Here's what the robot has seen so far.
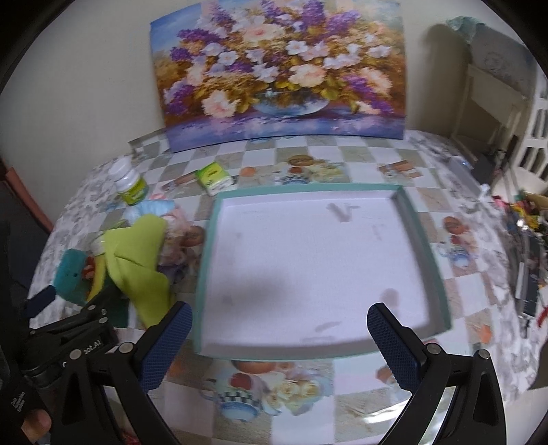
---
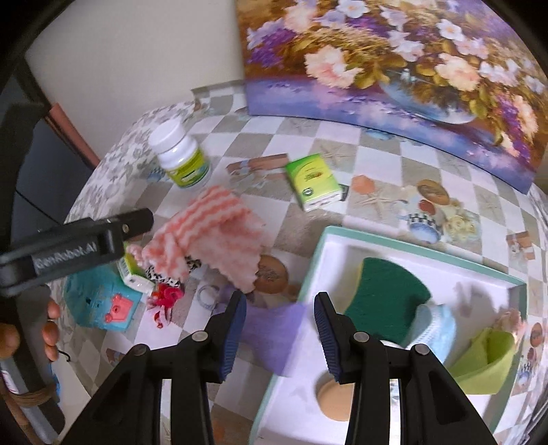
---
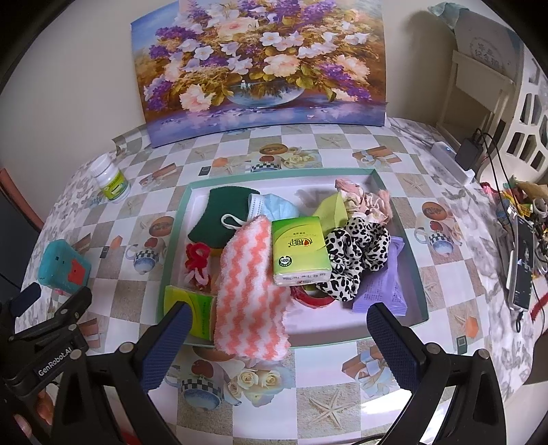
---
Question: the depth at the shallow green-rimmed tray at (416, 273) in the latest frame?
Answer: 20.0 cm, roughly.

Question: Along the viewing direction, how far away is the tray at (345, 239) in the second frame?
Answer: Depth: 20.2 cm.

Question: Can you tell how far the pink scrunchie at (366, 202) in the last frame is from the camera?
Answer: The depth is 25.8 cm.

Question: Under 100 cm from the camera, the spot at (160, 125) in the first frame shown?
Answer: Yes.

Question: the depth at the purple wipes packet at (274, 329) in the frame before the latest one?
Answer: The camera is 18.6 cm from the purple wipes packet at (274, 329) in the frame before the latest one.

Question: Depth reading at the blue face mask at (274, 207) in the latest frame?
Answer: Around 25.2 cm.

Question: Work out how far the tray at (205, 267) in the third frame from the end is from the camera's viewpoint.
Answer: 25.0 cm or so.

